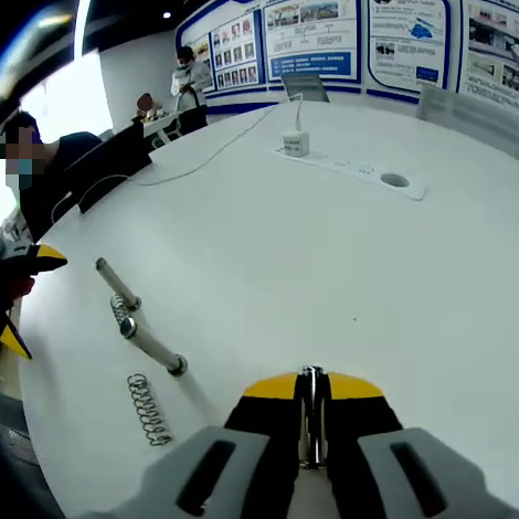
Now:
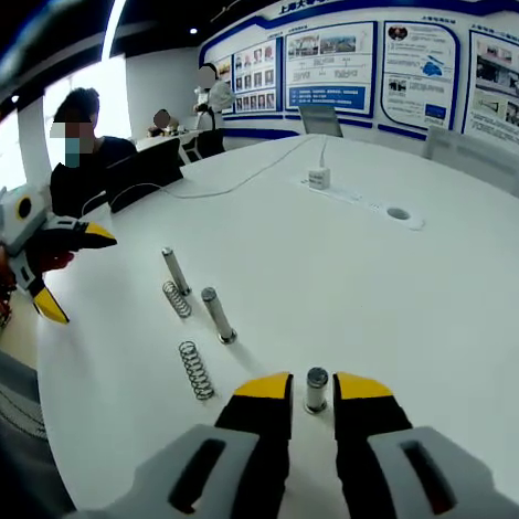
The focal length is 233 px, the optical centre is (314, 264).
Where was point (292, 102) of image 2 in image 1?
[274, 73]
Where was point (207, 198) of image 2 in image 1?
[171, 182]
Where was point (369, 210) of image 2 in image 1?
[358, 178]
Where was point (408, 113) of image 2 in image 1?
[398, 76]
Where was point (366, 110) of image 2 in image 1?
[353, 76]
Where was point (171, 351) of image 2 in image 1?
[122, 385]
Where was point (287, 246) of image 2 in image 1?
[253, 233]
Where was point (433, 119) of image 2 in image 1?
[425, 82]
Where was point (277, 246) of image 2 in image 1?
[241, 234]
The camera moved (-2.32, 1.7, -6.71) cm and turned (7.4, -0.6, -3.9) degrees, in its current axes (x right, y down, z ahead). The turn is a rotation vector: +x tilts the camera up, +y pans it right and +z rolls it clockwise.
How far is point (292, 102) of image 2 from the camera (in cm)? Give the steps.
Same point in image 1: (274, 73)
Lens distortion: too large to triangulate
Depth by eye ≈ 230.6 cm
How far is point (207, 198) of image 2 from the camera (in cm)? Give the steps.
Same point in image 1: (171, 182)
Lens distortion: too large to triangulate
Depth by eye ≈ 42.1 cm
